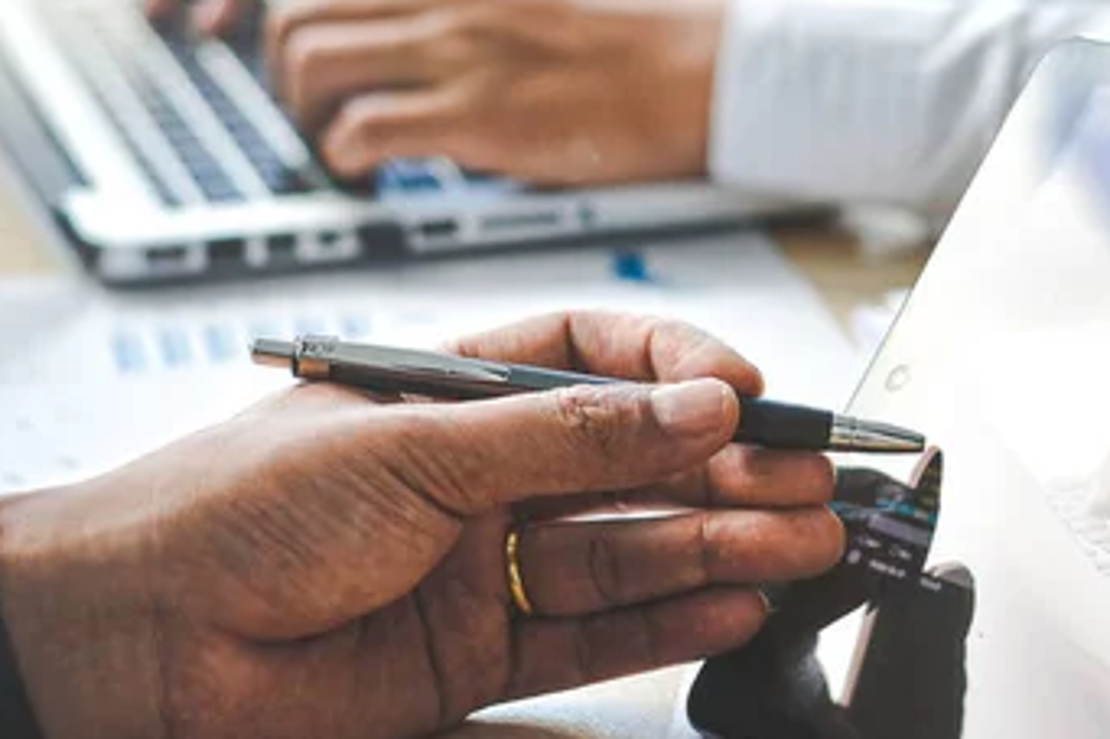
- Can you tell how far the pen seen at x=515, y=382 is from the camera? Answer in a sentence.
- The camera's distance to the pen seen at x=515, y=382 comes out to 81.3 centimetres.
- Find the distance between the laptop keyboard seen at x=209, y=112 and the camera. Answer in a sentence.
- The scene depth at the laptop keyboard seen at x=209, y=112 is 112.8 centimetres.
- Depth check: which is nearer the camera, the spot at x=349, y=652 or the spot at x=698, y=37? Answer in a sentence.
- Comparing how far the spot at x=349, y=652 and the spot at x=698, y=37 are from the camera, the nearer is the spot at x=349, y=652.
- Which is closest to the camera between the spot at x=284, y=213 and the spot at x=939, y=366? Answer in a sentence.
- In the comparison between the spot at x=284, y=213 and the spot at x=939, y=366, the closer to the camera is the spot at x=939, y=366.
